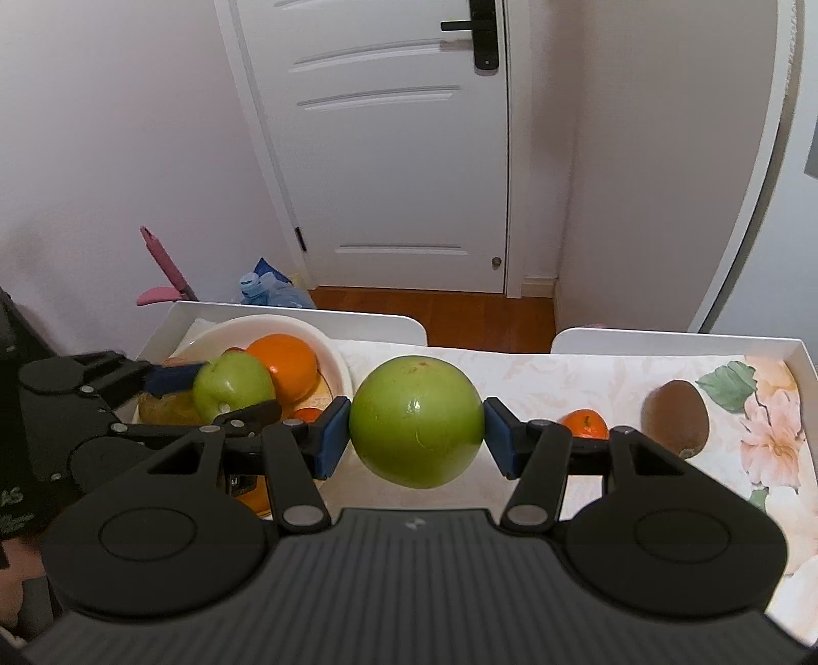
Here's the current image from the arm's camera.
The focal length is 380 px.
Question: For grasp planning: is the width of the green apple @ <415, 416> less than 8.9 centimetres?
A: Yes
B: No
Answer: A

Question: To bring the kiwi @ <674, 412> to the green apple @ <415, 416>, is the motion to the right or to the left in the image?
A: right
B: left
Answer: B

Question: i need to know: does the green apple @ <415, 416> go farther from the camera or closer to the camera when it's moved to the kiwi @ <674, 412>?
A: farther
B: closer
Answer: A

